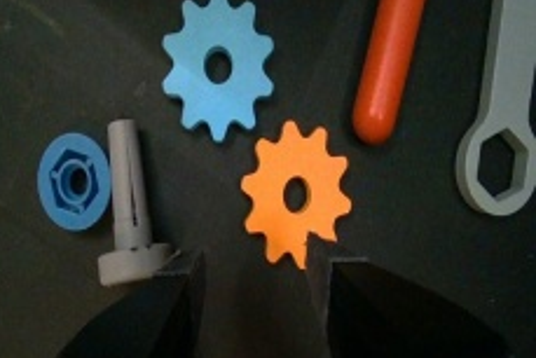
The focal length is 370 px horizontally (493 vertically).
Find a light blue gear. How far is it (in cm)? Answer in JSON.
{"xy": [211, 29], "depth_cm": 17.5}
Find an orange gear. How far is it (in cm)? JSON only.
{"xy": [296, 155], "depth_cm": 17.9}
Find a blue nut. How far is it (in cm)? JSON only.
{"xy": [73, 179], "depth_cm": 17.9}
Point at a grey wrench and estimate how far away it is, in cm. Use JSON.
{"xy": [509, 80], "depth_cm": 17.8}
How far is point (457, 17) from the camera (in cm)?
18.5
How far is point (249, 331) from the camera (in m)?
0.188
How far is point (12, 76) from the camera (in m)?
0.181
